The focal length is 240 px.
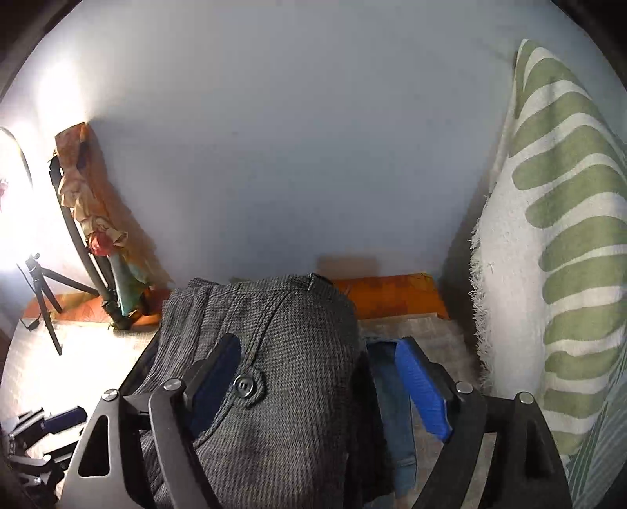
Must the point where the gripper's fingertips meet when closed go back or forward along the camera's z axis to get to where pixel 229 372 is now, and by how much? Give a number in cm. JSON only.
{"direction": "back", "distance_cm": 3.2}

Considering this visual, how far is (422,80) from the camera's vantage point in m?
0.175

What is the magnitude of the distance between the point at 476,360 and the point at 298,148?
35.6cm

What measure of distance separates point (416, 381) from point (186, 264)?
0.356 m

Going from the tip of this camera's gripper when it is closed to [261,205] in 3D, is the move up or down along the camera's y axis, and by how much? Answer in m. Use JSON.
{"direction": "up", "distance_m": 0.117}

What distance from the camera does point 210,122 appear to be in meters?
0.199

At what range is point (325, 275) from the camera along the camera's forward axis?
0.387 m

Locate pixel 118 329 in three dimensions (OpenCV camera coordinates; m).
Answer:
(-0.335, 0.096, 0.301)

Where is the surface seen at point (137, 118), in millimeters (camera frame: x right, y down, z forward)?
(-197, -170, 172)

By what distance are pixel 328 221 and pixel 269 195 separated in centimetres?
8.3

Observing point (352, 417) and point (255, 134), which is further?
point (255, 134)

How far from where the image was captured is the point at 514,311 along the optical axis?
0.200m

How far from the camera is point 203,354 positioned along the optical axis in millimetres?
180

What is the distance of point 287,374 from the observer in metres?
0.149

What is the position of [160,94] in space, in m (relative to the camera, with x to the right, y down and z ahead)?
(-0.161, -0.183, 0.161)

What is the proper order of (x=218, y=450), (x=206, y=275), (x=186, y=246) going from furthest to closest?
1. (x=206, y=275)
2. (x=186, y=246)
3. (x=218, y=450)

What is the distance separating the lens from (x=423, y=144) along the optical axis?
0.232m

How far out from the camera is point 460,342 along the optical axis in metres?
0.295

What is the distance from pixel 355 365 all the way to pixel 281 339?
2.14 inches

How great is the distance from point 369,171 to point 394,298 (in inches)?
7.86

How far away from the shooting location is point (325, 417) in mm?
121

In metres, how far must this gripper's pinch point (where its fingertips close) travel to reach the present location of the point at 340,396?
0.039

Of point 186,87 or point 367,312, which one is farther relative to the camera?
point 367,312

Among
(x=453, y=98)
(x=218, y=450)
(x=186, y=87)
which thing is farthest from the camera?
(x=453, y=98)

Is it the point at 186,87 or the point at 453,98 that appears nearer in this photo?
the point at 186,87

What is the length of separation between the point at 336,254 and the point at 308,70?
0.814 feet

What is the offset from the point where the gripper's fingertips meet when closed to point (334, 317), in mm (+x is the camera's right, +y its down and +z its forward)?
(13, -3, 50)
